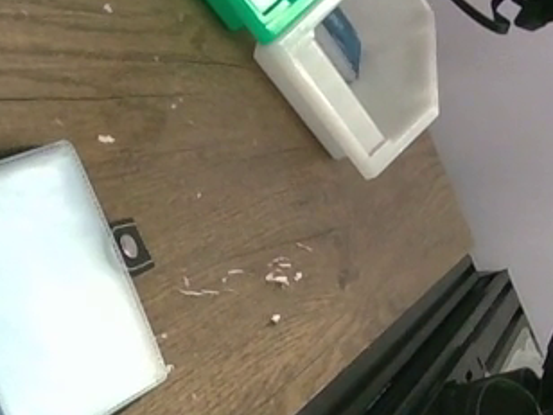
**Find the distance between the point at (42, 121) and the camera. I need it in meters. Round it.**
0.29 m.

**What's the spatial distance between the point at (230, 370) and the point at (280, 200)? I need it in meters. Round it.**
0.13 m.

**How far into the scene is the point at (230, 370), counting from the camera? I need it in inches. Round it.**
13 in.

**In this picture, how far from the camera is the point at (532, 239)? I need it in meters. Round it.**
0.75 m.

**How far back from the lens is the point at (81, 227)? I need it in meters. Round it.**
0.25 m.

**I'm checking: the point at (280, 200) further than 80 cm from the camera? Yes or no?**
No.

